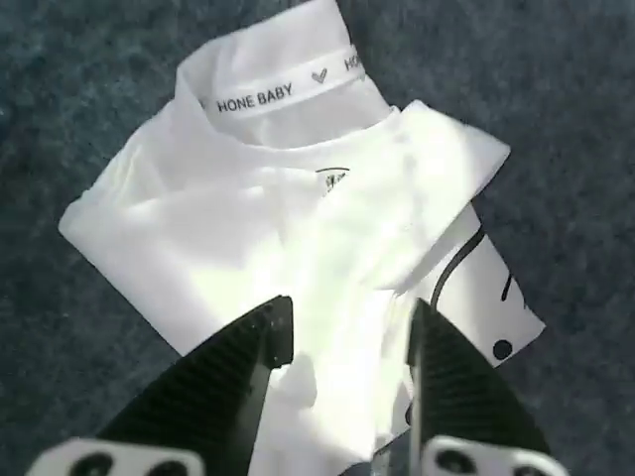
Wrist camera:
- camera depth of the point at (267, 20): 0.167m
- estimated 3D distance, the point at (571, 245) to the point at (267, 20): 0.163m
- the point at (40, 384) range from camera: 0.201m
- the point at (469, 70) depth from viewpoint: 0.183m
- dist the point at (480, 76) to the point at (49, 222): 0.186m
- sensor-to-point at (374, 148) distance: 0.170m
